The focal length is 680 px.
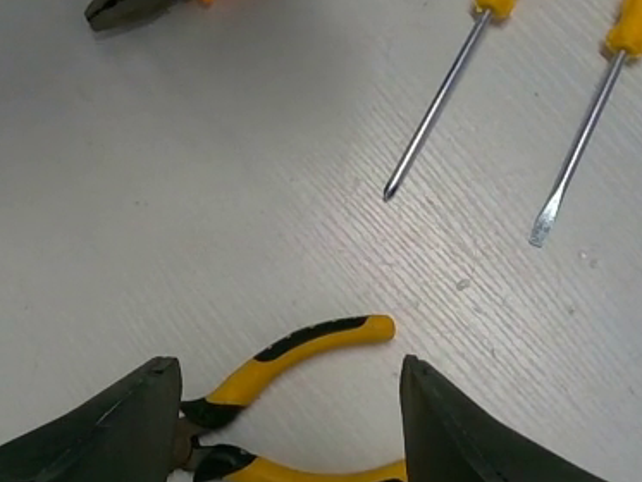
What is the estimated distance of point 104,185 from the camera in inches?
12.37

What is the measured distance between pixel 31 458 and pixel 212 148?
0.780 ft

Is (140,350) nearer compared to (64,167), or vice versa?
(140,350)

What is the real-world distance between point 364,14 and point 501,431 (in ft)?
0.842

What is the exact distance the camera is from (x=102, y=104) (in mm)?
323

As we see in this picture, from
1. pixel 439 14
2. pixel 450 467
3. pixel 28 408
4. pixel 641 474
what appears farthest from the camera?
pixel 439 14

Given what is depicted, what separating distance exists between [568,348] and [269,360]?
0.126 meters

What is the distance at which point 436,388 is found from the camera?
0.401 feet

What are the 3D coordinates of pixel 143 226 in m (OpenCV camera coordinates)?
(-0.081, -0.006, 0.308)

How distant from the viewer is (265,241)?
302 millimetres

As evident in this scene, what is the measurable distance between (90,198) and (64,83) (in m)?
0.059

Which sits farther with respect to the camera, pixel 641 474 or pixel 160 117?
pixel 160 117

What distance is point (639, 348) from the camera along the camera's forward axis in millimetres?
279

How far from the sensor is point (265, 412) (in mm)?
286

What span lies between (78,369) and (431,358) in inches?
6.16

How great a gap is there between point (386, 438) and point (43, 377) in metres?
0.155

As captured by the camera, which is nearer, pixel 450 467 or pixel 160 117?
pixel 450 467

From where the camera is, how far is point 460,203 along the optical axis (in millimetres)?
298

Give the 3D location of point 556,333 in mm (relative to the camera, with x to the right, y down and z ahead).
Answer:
(100, 39, 283)

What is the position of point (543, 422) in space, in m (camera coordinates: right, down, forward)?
(0.093, 0.076, 0.276)

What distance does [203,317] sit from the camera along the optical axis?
0.297 metres

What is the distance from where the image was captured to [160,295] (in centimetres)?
30.1

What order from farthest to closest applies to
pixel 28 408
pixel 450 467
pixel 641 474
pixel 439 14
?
pixel 439 14, pixel 28 408, pixel 641 474, pixel 450 467
